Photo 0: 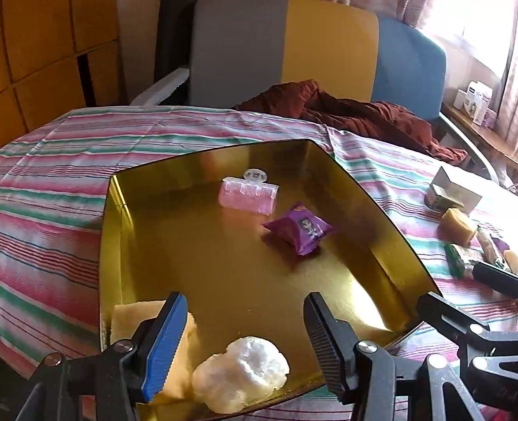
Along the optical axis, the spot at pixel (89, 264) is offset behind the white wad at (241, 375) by 98 mm.
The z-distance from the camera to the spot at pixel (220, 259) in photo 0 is 254 mm.
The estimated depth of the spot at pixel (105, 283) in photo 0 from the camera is 177 mm.
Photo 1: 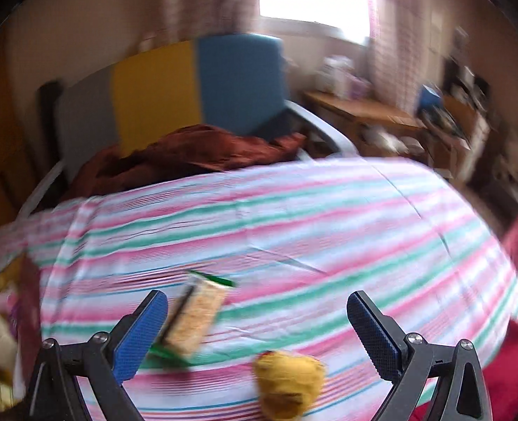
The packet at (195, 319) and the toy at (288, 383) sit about 115 mm from each other.
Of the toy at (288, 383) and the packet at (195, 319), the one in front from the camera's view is the toy.
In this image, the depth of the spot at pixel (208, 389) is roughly 145 mm.
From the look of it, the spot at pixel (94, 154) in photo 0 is 396 mm from the camera.
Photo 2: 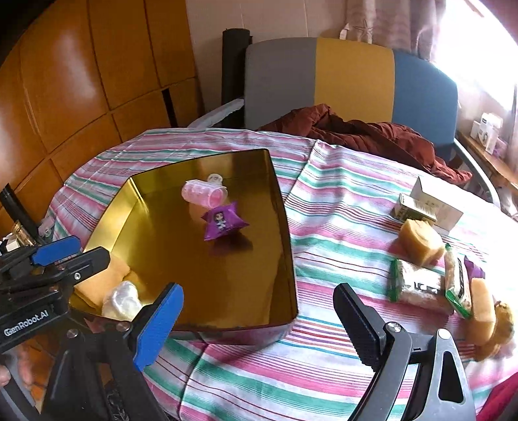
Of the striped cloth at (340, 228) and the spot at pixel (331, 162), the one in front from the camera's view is the striped cloth at (340, 228).
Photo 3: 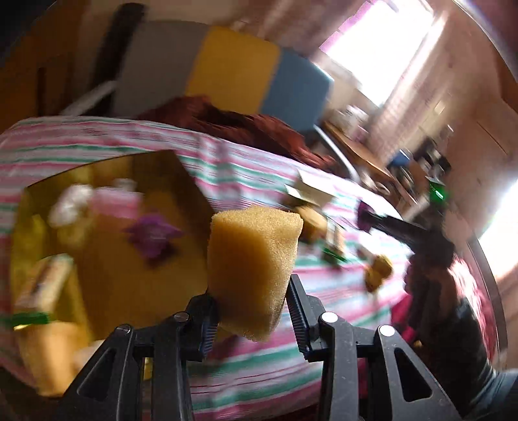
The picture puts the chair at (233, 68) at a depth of 721 mm.
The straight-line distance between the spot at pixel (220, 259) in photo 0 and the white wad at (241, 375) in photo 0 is 133 mm.
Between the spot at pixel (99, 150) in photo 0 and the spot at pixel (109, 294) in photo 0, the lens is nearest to the spot at pixel (109, 294) in photo 0.
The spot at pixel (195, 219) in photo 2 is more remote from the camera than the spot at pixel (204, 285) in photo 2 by 82 mm.
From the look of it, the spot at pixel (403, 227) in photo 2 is 222 mm from the camera.
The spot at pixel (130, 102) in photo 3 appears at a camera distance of 690 mm.
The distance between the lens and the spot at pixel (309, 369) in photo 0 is 180 mm.
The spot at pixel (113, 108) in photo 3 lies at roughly 674 mm from the camera.
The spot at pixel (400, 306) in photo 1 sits 201 mm from the camera.
